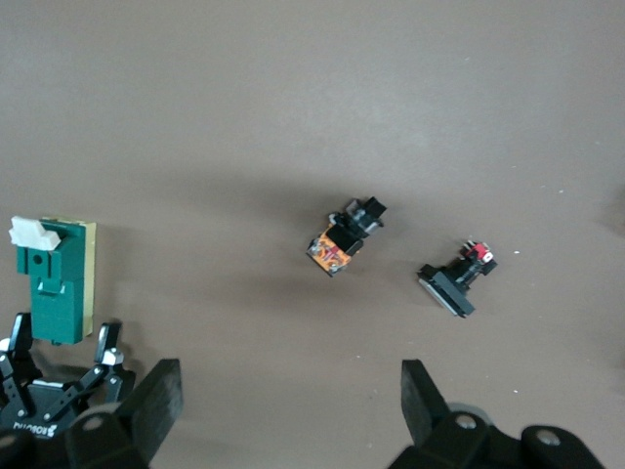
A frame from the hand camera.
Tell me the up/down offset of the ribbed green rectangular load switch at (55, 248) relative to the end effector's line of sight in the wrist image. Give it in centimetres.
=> 2.8 centimeters up
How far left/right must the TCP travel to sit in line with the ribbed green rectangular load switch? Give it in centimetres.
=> 21.9 centimeters left
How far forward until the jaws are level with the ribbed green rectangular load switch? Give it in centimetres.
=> approx. 17.6 centimeters
